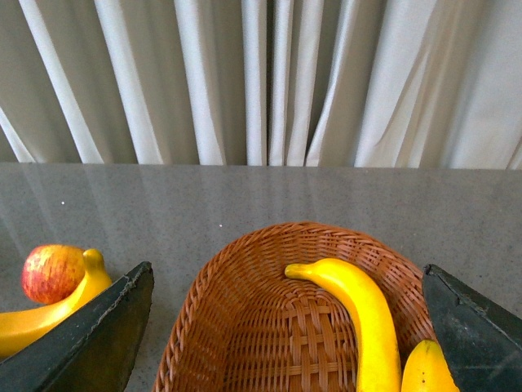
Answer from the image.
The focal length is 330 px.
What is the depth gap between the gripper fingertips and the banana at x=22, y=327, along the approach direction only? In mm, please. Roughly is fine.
133
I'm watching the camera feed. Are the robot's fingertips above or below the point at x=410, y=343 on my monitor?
above
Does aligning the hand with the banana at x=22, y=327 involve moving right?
no
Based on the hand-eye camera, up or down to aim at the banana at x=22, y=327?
down
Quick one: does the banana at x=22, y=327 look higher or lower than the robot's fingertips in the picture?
lower
